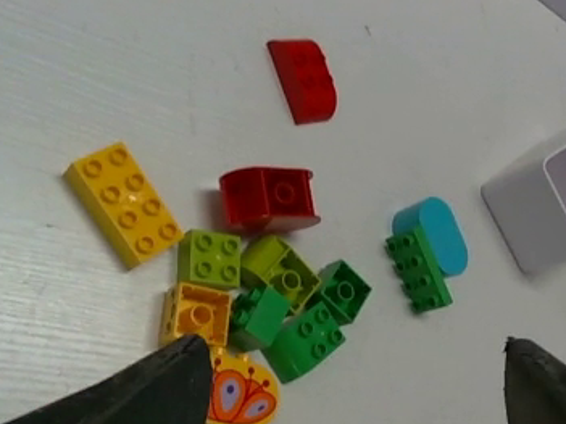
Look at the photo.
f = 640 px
Question: Quick check: width of the green hollow brick @ column 208, row 253? Roughly is fine.
Answer: Approx. 4 centimetres

